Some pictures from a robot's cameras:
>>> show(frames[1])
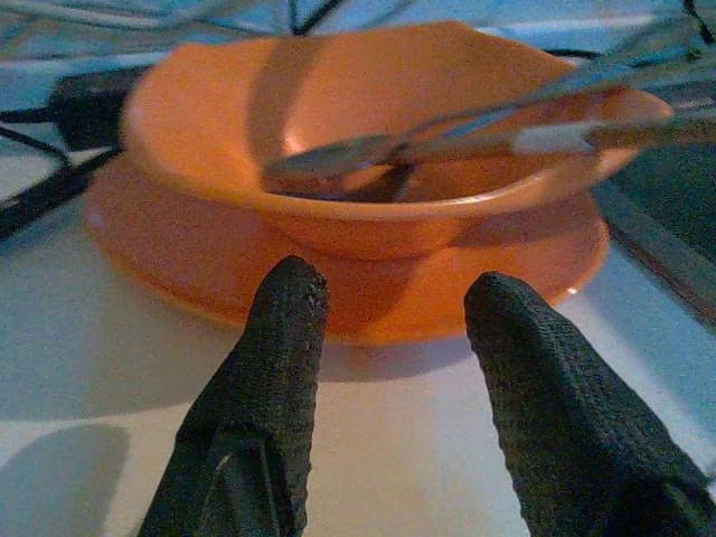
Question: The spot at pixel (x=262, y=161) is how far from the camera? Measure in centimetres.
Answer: 21.0cm

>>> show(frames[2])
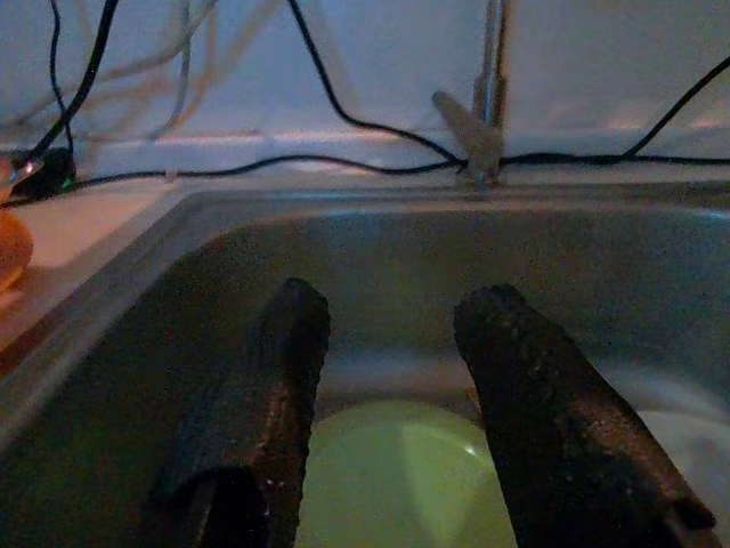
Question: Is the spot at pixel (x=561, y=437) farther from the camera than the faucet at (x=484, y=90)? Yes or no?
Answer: no

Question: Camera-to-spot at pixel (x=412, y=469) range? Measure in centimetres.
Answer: 33.3cm

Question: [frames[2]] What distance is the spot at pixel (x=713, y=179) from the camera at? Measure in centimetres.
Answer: 38.9cm

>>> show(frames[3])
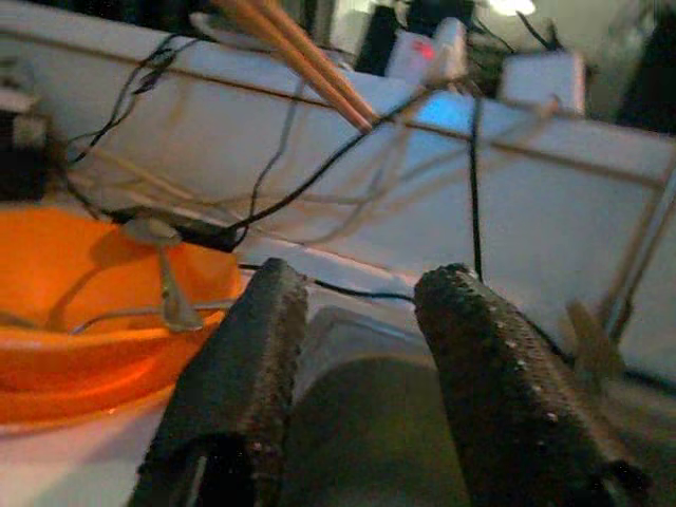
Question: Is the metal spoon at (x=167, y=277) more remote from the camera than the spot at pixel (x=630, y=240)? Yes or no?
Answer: no

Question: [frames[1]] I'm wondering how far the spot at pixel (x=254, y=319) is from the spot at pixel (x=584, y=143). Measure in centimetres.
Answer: 9.7cm

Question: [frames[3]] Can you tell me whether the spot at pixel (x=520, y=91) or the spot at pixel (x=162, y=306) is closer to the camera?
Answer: the spot at pixel (x=162, y=306)

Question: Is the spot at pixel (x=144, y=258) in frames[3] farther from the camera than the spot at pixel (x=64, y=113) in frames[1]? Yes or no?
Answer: yes

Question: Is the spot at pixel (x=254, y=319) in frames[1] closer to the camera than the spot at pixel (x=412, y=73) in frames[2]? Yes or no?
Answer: yes

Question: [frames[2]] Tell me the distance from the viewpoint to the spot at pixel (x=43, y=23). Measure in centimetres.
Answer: 39.1cm

